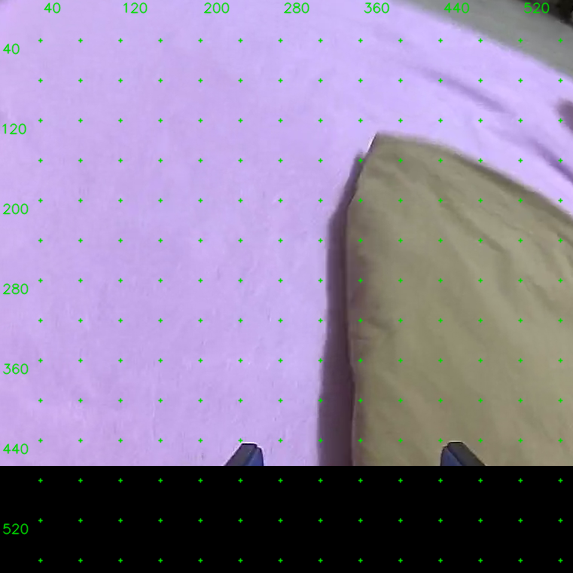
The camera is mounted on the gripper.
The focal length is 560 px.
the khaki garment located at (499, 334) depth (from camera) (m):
0.245
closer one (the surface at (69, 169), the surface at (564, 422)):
surface at (564, 422)
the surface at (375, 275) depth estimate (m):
0.248
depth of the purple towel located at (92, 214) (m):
0.254
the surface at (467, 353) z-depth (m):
0.232
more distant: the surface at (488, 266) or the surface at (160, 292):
surface at (488, 266)
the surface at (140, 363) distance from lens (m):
0.212
